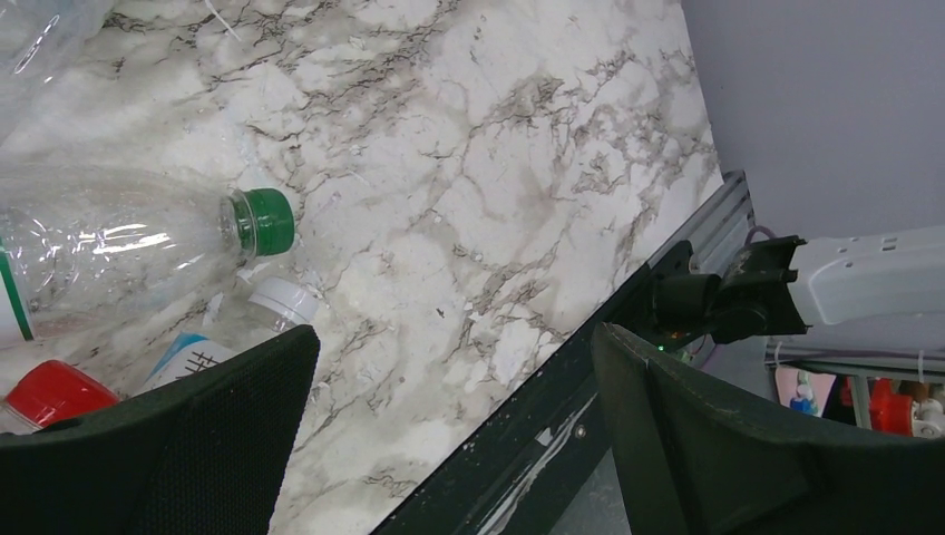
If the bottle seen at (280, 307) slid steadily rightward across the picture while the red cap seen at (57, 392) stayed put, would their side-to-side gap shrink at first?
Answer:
No.
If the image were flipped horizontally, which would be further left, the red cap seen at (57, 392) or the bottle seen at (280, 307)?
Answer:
The bottle.
